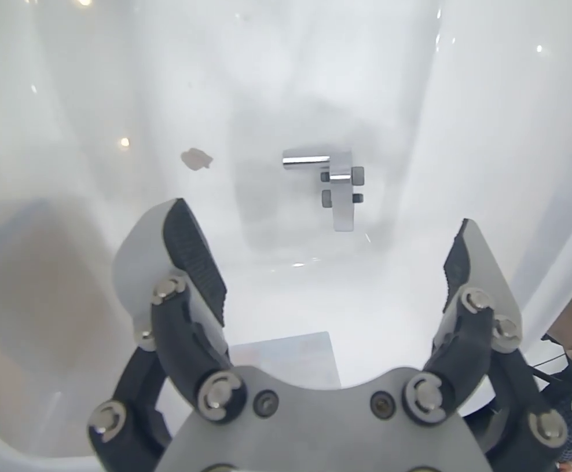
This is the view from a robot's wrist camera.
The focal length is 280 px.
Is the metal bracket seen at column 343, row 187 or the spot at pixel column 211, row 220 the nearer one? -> metal bracket seen at column 343, row 187
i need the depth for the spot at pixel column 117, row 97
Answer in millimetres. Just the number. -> 116
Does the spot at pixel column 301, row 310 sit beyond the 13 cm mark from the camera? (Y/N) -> Y
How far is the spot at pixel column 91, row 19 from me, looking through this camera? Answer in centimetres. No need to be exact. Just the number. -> 10
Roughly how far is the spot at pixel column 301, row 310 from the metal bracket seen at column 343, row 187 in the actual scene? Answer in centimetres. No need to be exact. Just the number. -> 11
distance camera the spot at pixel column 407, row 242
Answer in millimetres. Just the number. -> 184
